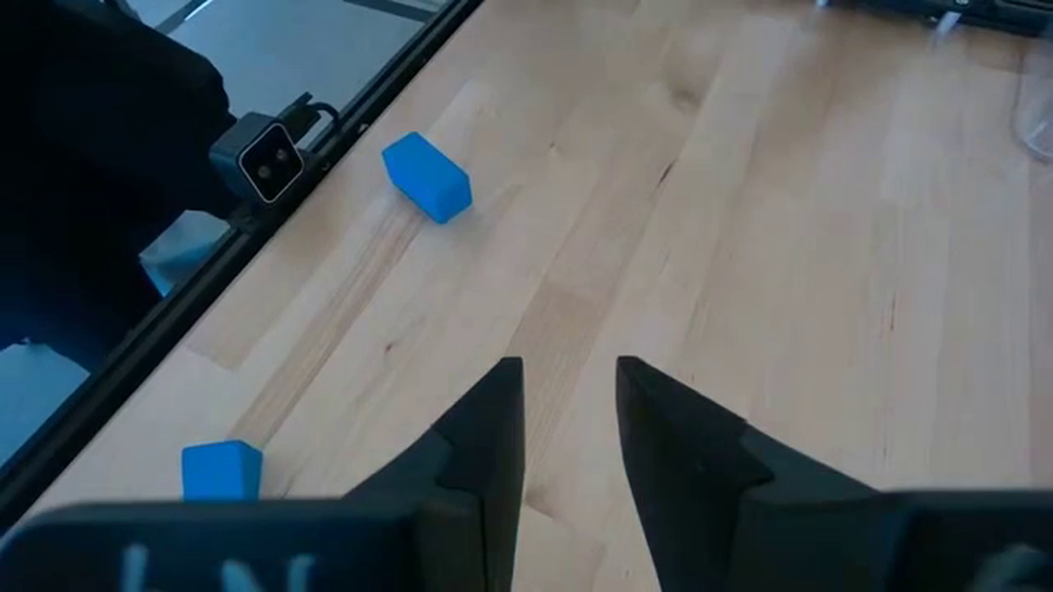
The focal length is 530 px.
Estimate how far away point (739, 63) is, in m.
0.464
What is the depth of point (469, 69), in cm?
47.1
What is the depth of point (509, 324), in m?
0.329
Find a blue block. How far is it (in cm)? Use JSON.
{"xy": [425, 173], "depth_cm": 36.3}
